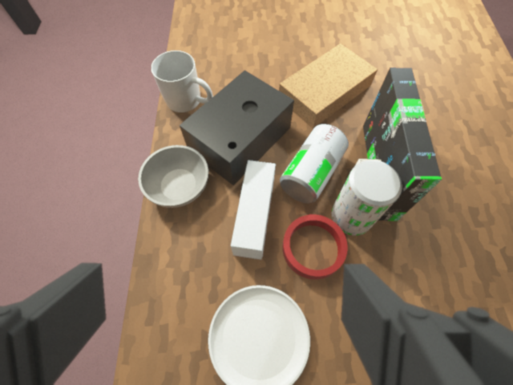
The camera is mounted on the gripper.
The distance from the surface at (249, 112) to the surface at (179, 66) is 19cm.
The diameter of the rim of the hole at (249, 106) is 3cm.
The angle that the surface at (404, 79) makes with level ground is 0 degrees.
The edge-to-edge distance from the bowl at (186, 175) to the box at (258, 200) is 6cm.
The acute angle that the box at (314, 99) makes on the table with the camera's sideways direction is 41 degrees.
